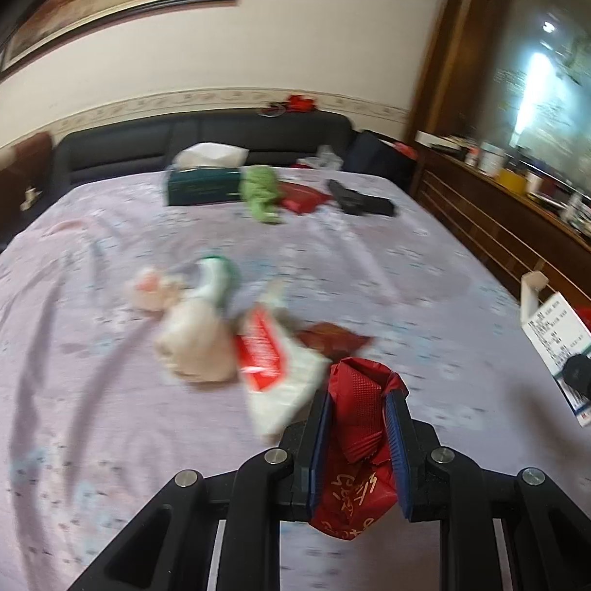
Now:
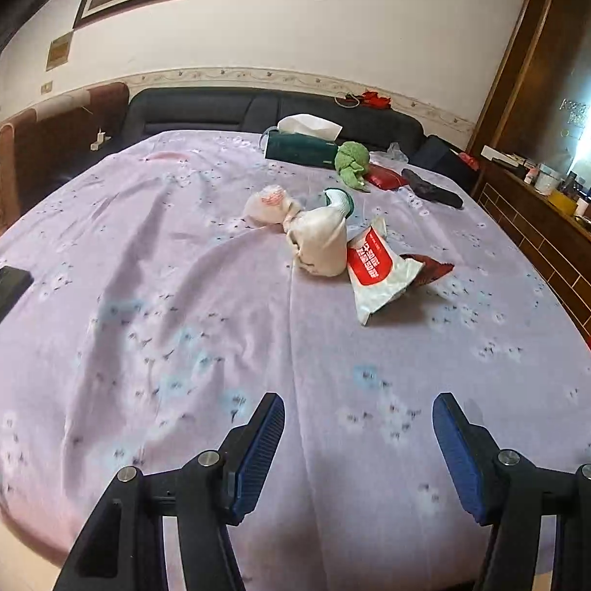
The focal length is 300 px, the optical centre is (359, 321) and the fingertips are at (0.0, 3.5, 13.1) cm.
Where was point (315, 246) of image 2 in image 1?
[187, 356]
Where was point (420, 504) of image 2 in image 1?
out of view
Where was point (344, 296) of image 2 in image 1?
[240, 405]
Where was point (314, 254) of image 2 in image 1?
[190, 364]
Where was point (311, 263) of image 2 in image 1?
[192, 373]
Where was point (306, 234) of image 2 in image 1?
[175, 342]
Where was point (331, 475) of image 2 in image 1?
out of view
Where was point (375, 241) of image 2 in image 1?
[264, 324]
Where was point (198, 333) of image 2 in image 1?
[95, 490]
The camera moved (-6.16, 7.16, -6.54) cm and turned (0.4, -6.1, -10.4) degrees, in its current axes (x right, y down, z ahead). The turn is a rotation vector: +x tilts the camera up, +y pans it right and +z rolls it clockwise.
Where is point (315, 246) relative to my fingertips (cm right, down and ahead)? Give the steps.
Match in image 1: (187, 356)
Lens distortion: too large to triangulate
Depth by eye: about 25.5 cm
Right of the camera: about -3.9 cm
Down from the camera: about -6.6 cm
From the fingertips = (right, down, depth) - fingertips = (-3.9, -6.6, 25.5) - (0.0, 3.5, 13.1) = (-3.9, -10.1, 12.4) cm
Between the fingers? no
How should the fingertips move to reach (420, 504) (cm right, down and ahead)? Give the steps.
Match in image 1: out of view, so can't triangulate
Depth by eye: about 15.4 cm
Right of the camera: about 3.7 cm
Down from the camera: about 11.1 cm
From the fingertips = (right, down, depth) - fingertips = (3.7, 11.1, 15.4) - (0.0, 3.5, 13.1) = (3.7, 7.6, 2.3) cm
Between the fingers? no
